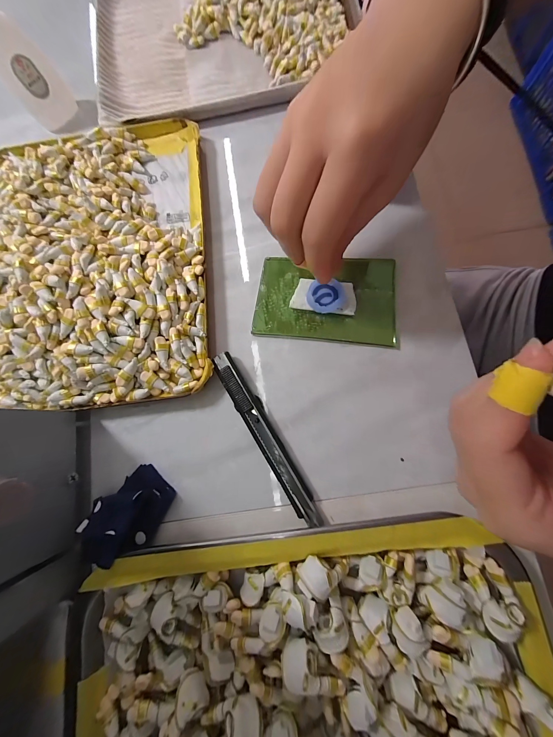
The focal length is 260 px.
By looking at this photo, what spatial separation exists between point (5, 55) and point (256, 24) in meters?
0.213

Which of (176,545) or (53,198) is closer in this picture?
(176,545)

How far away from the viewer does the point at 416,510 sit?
160mm

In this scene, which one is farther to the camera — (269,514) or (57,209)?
(57,209)

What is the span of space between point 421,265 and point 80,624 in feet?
1.071

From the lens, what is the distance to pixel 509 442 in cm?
9.6

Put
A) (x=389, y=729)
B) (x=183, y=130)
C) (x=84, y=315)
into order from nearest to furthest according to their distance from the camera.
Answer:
(x=389, y=729) < (x=84, y=315) < (x=183, y=130)

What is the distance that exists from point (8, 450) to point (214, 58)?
0.378 meters

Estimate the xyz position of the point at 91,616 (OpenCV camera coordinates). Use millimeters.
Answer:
(-112, 150, 157)

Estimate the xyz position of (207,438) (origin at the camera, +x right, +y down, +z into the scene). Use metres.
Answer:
(-0.051, 0.052, 0.189)

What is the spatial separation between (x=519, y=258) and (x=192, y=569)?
1.307 meters

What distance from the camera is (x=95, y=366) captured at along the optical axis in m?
0.180

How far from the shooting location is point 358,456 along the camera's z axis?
180mm

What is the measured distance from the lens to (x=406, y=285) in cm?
19.4

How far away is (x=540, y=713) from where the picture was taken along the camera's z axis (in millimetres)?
120

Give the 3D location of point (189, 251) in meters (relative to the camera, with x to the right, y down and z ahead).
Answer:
(-0.067, -0.091, 0.200)

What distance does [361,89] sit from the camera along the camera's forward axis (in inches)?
3.93

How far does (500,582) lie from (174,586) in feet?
0.598

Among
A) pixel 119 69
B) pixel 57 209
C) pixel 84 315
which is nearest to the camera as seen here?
pixel 84 315

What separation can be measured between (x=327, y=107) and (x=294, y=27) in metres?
0.240

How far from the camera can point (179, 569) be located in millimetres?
156

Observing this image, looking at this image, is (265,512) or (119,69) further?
(119,69)

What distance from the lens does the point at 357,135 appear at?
0.332 ft
